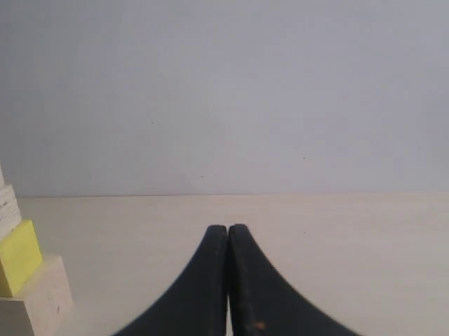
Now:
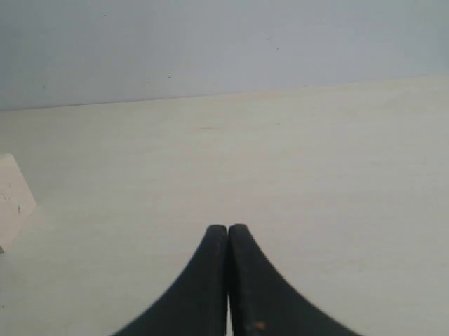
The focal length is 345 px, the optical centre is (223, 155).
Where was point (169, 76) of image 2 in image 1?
[204, 176]
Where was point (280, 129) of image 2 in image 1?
[307, 238]
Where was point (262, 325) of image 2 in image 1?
on the gripper
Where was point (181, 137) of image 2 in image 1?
hidden
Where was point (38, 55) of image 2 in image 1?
[91, 152]
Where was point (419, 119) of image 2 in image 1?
[446, 239]
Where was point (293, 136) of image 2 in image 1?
[321, 248]
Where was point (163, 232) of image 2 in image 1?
out of view
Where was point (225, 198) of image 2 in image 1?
hidden
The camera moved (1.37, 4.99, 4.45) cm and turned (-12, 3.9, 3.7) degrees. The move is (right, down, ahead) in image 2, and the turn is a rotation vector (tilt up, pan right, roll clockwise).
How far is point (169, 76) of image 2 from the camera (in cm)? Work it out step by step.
Match in image 1: (204, 176)
Lens distortion: small
With the camera's turn undone = (204, 176) rotated by (12, -3.9, -3.7) degrees = (179, 105)
Parallax in y = 105 - 76 = 29 px
Pixels from centre = 105 - 155 = -50 px
Depth = (focal length × move down - pixels from centre × move ahead) / parallax = (345 × 4.99 - (-50) × 4.45) / 29 = (1721.55 - (-222.5)) / 29 = 1944.05 / 29 = 67.0 cm
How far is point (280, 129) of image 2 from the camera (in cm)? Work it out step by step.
Match in image 1: (307, 238)
Lens distortion: small
With the camera's turn undone = (307, 238) rotated by (12, -3.9, -3.7) degrees = (283, 159)
Parallax in y = 159 - 129 = 30 px
Pixels from centre = 159 - 155 = 4 px
Depth = (focal length × move down - pixels from centre × move ahead) / parallax = (345 × 4.99 - 4 × 4.45) / 30 = (1721.55 - 17.8) / 30 = 1703.75 / 30 = 56.8 cm
